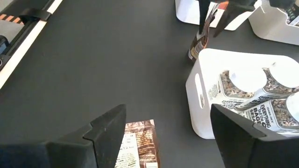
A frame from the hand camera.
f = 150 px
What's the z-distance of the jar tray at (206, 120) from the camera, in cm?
Looks like 21.2 cm.
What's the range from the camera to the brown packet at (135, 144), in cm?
The brown packet at (135, 144) sits about 23.4 cm away.
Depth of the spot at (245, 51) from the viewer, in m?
Its depth is about 0.391 m.
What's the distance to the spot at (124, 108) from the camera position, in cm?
It's about 9.9 cm away.
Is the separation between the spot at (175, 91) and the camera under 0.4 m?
yes
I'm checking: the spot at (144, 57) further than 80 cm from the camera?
no
